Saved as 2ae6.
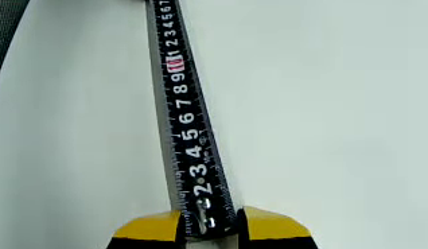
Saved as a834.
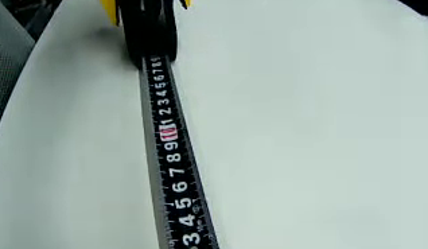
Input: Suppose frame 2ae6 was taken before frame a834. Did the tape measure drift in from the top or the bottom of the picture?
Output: The top.
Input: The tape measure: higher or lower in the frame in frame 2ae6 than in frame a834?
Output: Higher.
